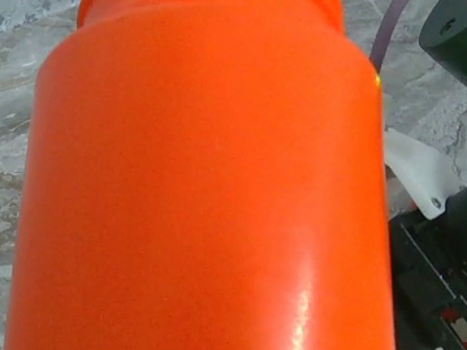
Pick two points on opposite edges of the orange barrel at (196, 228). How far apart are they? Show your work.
Real span ≈ 4.7 cm
Edge pixels: (18, 228), (385, 228)
Apparent span = 385 - 18 = 367 px
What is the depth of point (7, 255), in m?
0.341
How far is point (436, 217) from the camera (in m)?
0.239
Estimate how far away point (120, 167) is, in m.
0.057
